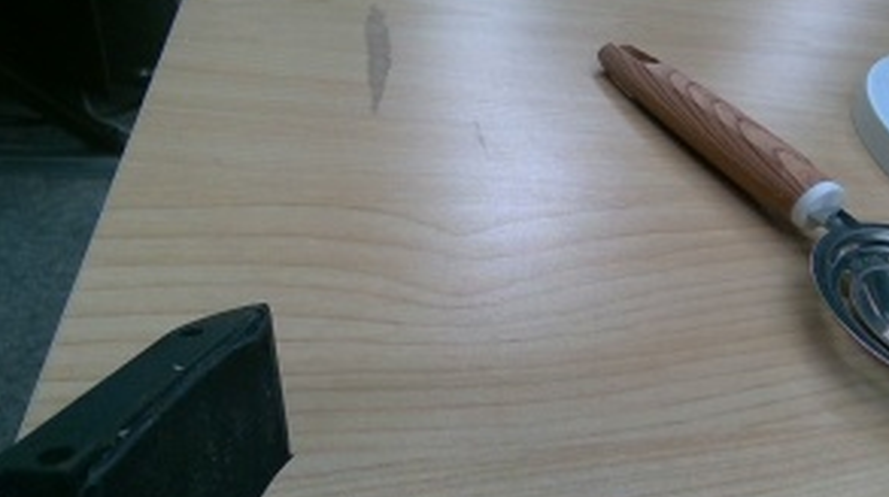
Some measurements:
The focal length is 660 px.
If we moved the handle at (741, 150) instead of the camera, which way sideways would it need to go to be horizontally centred in the photo?
1) right 2) left
2
Is the gripper opening of 0.03 m wide enough to fit around the handle?
1) Yes 2) No
1
